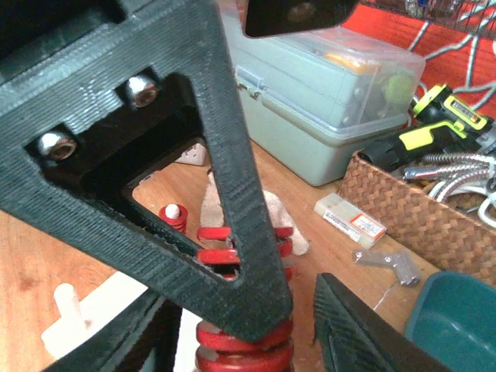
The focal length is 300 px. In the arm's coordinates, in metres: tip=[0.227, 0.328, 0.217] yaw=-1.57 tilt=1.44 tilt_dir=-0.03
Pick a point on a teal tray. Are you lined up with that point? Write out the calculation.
Teal tray: at (452, 322)
Spot straight below the gripper: below the image
Gap right in the image ~ 0.263 m
Gap up in the image ~ 0.129 m
Image right, in the arm's axes = (cos(yaw), sin(yaw)) = (cos(-1.57), sin(-1.57)) = (0.001, -1.000)
Image up, in the arm's axes = (-sin(yaw), cos(yaw)) = (1.000, 0.001)
Move = gap right * image right + gap up * image up = 0.263 * (0.001, -1.000) + 0.129 * (1.000, 0.001) = (0.129, -0.263) m
Goal = tip + move = (0.227, 0.328) + (0.129, -0.263) = (0.356, 0.065) m
Distance to move = sqrt(0.129**2 + (-0.263)**2) = 0.293 m
Lined up (within 0.02 m)? 0.293 >= 0.02, so no
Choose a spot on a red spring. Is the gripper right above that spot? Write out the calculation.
Red spring: at (221, 353)
Spot straight below the gripper: below the image
Gap right in the image ~ -0.007 m
Gap up in the image ~ -0.020 m (measured parallel to the ground, though from here the point appears above the landing spot)
Image right, in the arm's axes = (cos(yaw), sin(yaw)) = (cos(-1.57), sin(-1.57)) = (0.001, -1.000)
Image up, in the arm's axes = (-sin(yaw), cos(yaw)) = (1.000, 0.001)
Move = gap right * image right + gap up * image up = -0.007 * (0.001, -1.000) + (-0.020) * (1.000, 0.001) = (-0.020, 0.007) m
Goal = tip + move = (0.227, 0.328) + (-0.020, 0.007) = (0.207, 0.335) m
Distance to move = sqrt((-0.020)**2 + 0.007**2) = 0.021 m
Lined up (within 0.02 m)? 0.021 >= 0.02, so no
